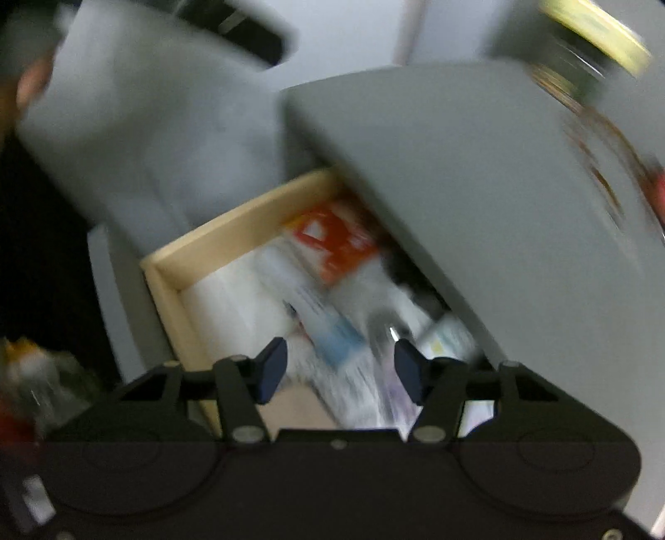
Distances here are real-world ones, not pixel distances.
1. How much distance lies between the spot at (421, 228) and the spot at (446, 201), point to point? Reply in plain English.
2.6 cm
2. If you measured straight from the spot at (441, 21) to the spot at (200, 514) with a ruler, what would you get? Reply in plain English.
Somewhere around 49.2 cm.
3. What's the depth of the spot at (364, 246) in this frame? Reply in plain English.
I'd estimate 26.2 cm.
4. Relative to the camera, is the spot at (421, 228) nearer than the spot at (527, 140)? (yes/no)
yes
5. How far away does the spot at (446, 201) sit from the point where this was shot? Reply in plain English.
It's roughly 15.9 cm from the lens.
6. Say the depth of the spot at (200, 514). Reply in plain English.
The camera is 3.3 cm from the spot at (200, 514).
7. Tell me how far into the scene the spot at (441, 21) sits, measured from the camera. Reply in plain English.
Its depth is about 30.2 cm.
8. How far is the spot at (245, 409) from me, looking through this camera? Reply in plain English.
Around 6.5 cm.
